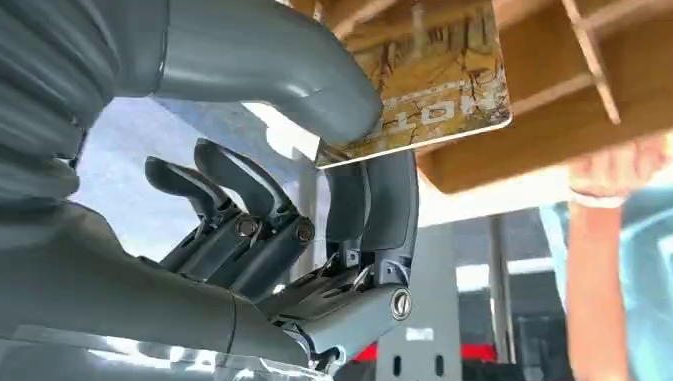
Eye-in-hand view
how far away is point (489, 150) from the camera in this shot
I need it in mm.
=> Roughly 221 millimeters
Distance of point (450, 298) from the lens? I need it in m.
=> Roughly 1.051 meters
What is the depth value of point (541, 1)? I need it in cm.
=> Roughly 19.7 centimeters
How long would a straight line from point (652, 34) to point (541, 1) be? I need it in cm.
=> Roughly 5.1 centimeters
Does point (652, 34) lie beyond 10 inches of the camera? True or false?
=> False
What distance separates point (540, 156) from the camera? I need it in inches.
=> Roughly 7.9 inches
